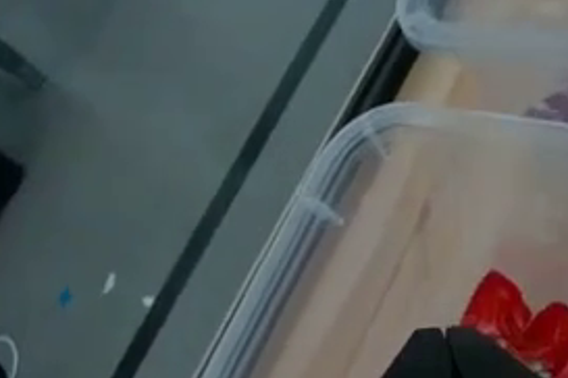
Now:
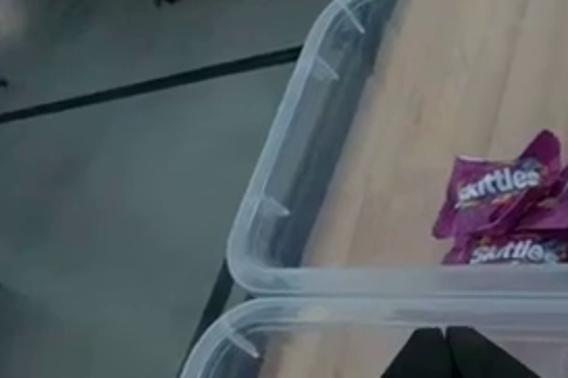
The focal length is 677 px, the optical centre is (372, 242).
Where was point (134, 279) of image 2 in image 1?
[182, 91]
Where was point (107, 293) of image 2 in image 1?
[154, 101]
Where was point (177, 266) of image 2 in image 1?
[228, 85]
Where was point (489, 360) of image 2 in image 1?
on the gripper
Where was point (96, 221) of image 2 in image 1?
[150, 26]
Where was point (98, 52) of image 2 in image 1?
out of view
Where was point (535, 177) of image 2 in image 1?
out of view
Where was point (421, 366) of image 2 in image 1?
on the gripper
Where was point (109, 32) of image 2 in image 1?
out of view
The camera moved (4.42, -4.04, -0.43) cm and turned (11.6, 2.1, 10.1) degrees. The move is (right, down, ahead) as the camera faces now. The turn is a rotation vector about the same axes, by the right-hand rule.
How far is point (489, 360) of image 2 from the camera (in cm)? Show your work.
Match in image 1: it moves with the camera, so can't triangulate
Depth ~ 9.2 cm
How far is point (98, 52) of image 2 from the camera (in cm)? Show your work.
Match in image 1: out of view, so can't triangulate
Depth ~ 309.7 cm
